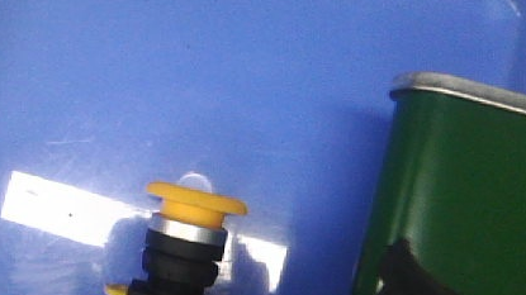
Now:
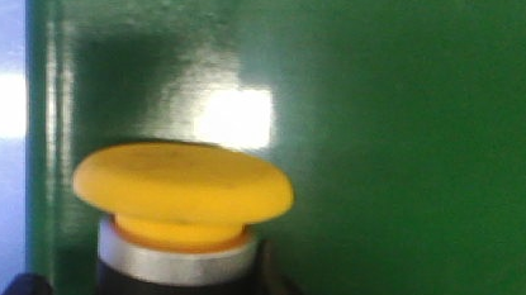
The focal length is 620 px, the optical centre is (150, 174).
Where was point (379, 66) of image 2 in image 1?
out of view
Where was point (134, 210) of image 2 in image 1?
moved
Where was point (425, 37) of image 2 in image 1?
out of view
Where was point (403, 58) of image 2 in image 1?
out of view
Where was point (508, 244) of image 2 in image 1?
out of view
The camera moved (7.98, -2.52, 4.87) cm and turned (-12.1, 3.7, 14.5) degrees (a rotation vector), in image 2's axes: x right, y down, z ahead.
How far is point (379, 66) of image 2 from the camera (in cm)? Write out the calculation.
Same point in image 1: out of view, so can't triangulate
Depth by eye ≈ 13.7 cm
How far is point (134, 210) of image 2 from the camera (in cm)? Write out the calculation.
Same point in image 1: it moved, so can't triangulate
Depth by eye ≈ 11.2 cm
